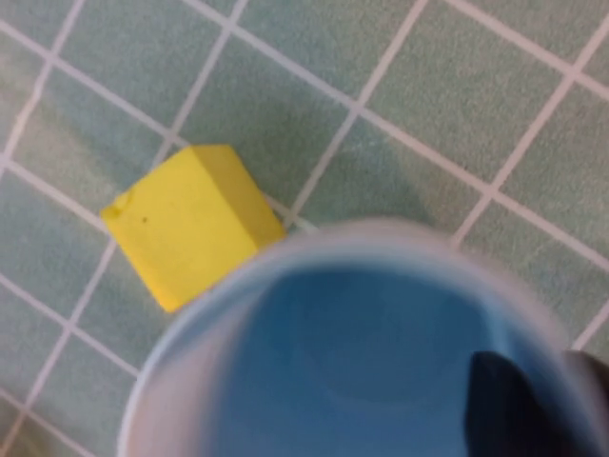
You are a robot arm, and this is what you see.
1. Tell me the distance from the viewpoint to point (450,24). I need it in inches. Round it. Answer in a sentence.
Point (450,24) sits about 8 inches away.
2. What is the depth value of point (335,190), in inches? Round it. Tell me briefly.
8 inches or so.
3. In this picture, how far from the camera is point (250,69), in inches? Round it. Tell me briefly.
8 inches.
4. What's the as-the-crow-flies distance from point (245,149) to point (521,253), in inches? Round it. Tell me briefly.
roughly 4 inches
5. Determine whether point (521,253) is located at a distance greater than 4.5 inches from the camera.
Yes.
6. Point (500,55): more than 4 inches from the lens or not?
Yes.
